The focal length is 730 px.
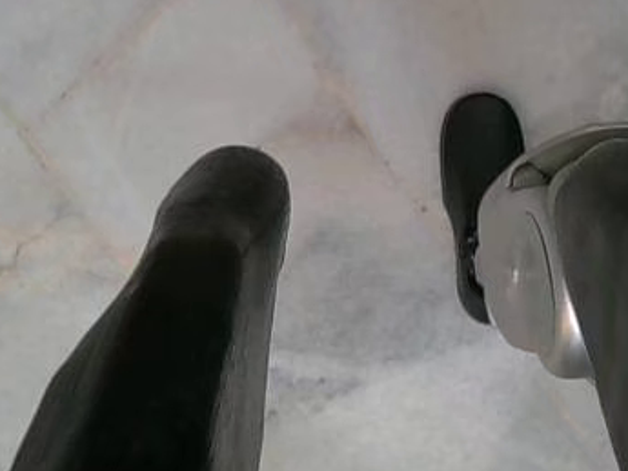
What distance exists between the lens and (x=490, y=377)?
63.2 centimetres

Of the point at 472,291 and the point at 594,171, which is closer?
the point at 594,171

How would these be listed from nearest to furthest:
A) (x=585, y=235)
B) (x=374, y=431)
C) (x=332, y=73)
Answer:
(x=585, y=235) → (x=332, y=73) → (x=374, y=431)

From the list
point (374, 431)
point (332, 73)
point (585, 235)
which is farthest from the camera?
point (374, 431)

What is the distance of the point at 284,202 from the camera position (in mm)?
101

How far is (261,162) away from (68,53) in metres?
0.565

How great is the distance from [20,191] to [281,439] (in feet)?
1.023

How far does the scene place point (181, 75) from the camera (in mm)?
603

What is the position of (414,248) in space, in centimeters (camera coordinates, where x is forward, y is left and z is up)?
(61.4, -8.4, -1.0)

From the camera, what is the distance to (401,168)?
0.600 meters

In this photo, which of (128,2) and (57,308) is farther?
(57,308)

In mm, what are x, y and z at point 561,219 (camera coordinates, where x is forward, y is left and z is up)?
(102, -35, 2)

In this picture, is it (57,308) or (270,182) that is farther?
(57,308)

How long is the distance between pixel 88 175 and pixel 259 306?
0.583 meters

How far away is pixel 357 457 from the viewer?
2.180 feet

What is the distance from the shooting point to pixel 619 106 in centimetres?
56.7

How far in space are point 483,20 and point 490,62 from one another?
3.4 centimetres

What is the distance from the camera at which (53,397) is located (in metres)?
0.069

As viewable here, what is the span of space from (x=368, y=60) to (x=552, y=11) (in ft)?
0.499

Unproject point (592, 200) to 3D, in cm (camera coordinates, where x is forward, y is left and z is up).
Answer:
(9.0, -3.5, 0.4)

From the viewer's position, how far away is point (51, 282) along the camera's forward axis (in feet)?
2.167

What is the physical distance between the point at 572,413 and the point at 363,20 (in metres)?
0.377

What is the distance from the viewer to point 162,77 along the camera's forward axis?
0.605m
